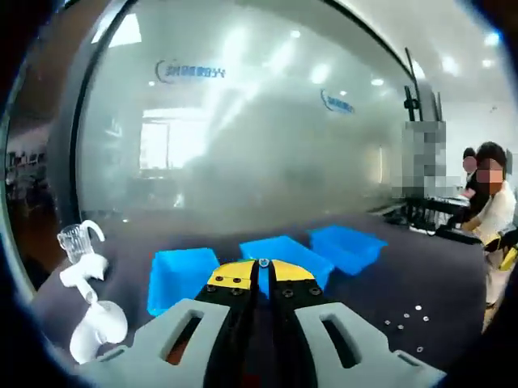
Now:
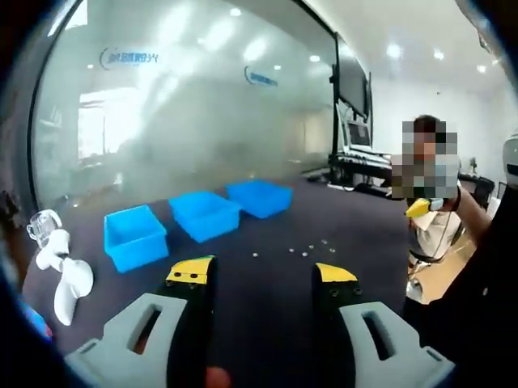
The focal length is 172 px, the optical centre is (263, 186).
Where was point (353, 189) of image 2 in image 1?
[435, 233]
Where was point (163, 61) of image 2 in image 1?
[229, 78]
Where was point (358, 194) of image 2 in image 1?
[443, 240]
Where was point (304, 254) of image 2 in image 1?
[400, 326]
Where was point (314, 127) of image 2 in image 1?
[389, 158]
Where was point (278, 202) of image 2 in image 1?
[369, 256]
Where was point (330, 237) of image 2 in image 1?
[421, 301]
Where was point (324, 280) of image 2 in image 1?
on the gripper
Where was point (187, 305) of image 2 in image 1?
on the gripper
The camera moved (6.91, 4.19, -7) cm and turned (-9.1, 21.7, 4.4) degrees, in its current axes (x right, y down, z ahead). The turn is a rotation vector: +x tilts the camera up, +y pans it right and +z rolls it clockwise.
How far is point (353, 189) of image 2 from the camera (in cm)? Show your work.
In image 1: (435, 233)
Lens distortion: too large to triangulate
Depth by eye ≈ 66.6 cm
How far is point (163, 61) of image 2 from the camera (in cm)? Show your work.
In image 1: (229, 78)
Lens distortion: too large to triangulate
Depth by eye ≈ 41.6 cm
